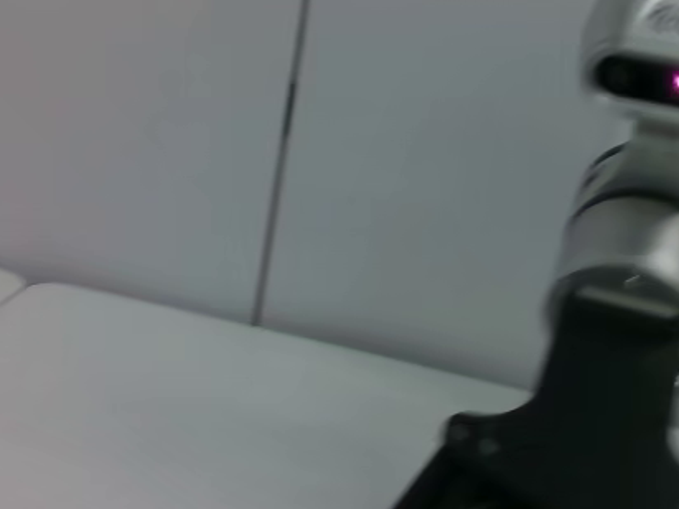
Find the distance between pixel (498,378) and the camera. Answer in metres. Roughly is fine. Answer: 0.84 metres.
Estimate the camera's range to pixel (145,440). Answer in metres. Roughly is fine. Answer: 0.63 metres.
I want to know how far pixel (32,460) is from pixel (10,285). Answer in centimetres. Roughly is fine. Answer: 28 centimetres.
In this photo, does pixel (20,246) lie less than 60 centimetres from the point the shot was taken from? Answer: No.
